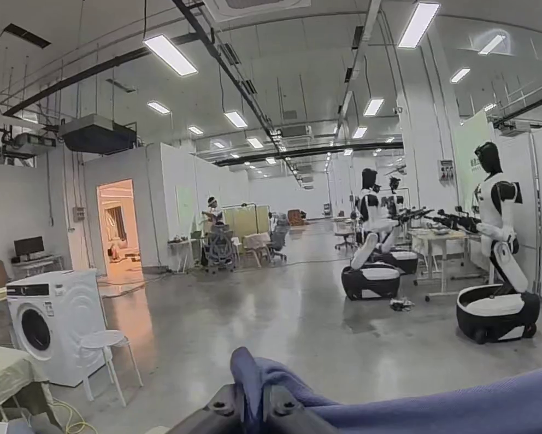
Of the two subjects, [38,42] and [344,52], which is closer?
[38,42]

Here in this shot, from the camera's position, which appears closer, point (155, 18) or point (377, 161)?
point (155, 18)

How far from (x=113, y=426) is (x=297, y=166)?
7.63 meters

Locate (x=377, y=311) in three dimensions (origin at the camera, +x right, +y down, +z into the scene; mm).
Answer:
(1178, 1009, 3172)

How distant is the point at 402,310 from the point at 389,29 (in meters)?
5.64

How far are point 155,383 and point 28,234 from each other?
6071 millimetres

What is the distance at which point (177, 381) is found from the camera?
200.4 cm

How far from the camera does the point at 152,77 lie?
7.45 meters

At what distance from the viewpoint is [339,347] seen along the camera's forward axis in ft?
7.96

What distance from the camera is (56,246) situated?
6353 millimetres

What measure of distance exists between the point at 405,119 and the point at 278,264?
13.380 ft

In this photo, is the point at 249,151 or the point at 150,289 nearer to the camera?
the point at 150,289

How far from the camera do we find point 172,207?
7132mm

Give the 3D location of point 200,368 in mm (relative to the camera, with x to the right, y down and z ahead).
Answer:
(-563, 1207, 2232)

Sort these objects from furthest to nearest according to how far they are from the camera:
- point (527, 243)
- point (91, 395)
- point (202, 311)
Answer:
point (202, 311) → point (527, 243) → point (91, 395)

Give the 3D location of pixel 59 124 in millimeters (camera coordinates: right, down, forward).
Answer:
(-4911, -2342, 6051)

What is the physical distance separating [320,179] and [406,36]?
15.974ft

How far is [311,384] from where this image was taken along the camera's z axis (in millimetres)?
1860

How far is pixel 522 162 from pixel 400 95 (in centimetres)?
348.7

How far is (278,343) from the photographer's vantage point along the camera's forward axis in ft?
8.65

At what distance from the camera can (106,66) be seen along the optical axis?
3982mm

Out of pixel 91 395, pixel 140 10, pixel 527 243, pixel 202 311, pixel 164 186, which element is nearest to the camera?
pixel 91 395

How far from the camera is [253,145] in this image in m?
8.36
